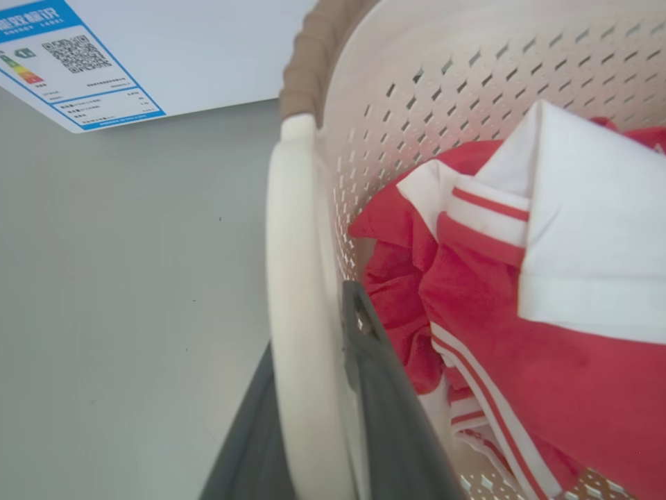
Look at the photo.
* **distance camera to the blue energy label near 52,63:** 0.202 m
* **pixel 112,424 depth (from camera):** 0.263 m
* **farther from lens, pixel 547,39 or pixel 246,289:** pixel 246,289
